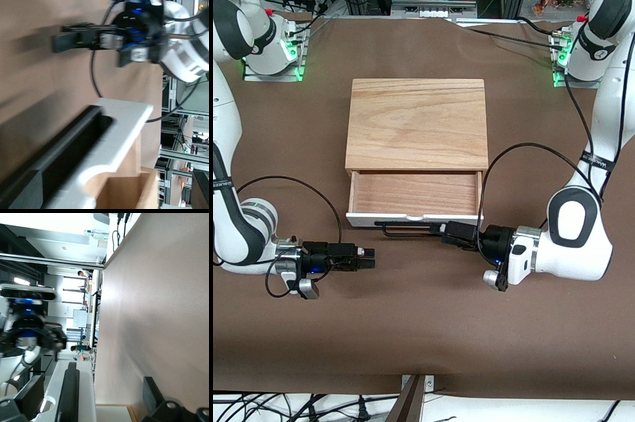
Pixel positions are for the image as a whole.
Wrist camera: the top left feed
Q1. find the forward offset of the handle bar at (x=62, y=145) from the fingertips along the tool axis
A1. About 7cm.

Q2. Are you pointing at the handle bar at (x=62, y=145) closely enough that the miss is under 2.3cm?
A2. No.

